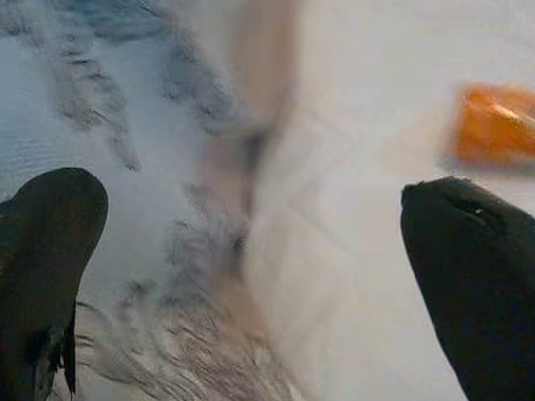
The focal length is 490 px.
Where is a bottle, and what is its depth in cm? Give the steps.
Position in the image: (514, 123)
Endpoints: (514, 172), (525, 89)
Apparent size = √((525 − 514)² + (172 − 89)²) = 84 px
Physical size ≈ 6.1 cm
Distance = focal length × physical size / apparent size = 490 × 6.1 / 84 = 35.6 cm
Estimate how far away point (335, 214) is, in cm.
38.0
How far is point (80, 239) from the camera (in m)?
0.09
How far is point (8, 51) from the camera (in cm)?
16.5
